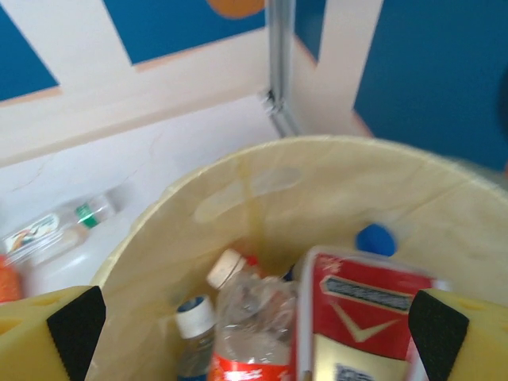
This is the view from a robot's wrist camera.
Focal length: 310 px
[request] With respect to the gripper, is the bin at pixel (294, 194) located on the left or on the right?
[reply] right
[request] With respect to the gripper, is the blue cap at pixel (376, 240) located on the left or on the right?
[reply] right
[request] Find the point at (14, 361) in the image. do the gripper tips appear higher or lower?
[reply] higher
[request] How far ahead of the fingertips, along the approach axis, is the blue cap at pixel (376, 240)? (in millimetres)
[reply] 138
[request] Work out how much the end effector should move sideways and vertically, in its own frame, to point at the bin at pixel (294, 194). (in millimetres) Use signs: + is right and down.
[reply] (31, 44)
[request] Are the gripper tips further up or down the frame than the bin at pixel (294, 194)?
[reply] down
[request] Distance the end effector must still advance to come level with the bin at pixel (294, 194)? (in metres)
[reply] 0.155
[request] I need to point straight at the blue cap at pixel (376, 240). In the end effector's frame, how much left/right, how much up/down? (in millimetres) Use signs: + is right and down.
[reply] (97, 76)
